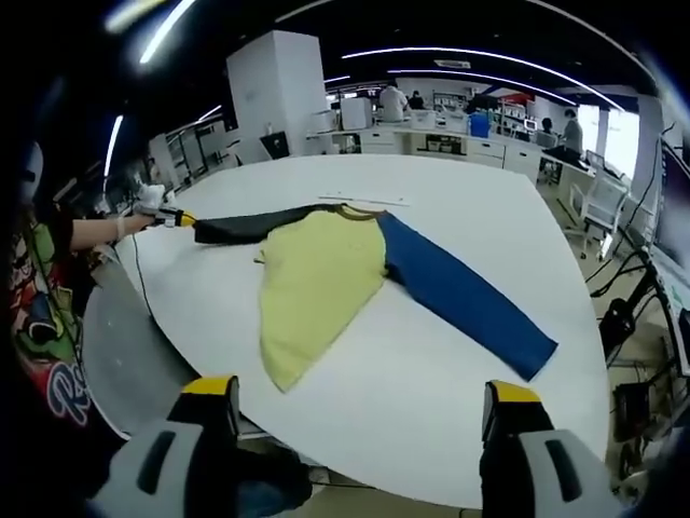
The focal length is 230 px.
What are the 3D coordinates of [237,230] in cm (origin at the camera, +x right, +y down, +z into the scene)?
(-32.0, -12.1, 54.1)

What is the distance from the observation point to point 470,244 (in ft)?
1.39

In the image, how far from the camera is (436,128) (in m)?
1.94

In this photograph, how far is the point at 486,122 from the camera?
165.7 cm

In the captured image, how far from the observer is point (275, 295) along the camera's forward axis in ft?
1.13

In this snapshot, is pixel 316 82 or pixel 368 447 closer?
pixel 368 447

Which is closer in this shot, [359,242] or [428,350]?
[428,350]

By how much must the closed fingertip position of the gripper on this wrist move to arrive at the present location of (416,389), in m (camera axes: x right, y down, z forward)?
(0.057, 0.075, 0.105)

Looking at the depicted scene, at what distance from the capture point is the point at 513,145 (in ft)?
5.27

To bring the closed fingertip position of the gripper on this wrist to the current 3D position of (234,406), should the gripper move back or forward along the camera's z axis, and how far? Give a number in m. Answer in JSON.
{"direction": "back", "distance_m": 0.046}

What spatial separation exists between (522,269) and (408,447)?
36.7cm

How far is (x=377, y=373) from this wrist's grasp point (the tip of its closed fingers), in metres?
0.14

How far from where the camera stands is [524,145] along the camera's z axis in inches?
68.32

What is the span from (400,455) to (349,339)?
0.540 feet

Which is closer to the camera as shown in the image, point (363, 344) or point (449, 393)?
point (449, 393)

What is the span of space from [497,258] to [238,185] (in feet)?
3.91

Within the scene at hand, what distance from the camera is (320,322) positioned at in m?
0.32

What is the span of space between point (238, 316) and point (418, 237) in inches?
14.66

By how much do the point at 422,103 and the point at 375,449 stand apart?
6.83m

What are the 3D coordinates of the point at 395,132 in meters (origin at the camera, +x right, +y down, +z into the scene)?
(0.407, -1.542, 2.072)

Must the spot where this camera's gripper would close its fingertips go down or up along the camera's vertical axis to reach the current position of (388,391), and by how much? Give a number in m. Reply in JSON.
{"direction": "down", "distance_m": 0.077}

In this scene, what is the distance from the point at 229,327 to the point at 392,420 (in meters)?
0.29

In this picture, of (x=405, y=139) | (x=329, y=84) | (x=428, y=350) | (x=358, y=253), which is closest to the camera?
(x=428, y=350)

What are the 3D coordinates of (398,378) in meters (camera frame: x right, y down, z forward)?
(0.048, 0.121, 0.246)

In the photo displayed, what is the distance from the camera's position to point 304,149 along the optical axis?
9.003 feet

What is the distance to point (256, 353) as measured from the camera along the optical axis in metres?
0.29

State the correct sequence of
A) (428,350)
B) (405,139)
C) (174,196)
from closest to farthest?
1. (428,350)
2. (174,196)
3. (405,139)
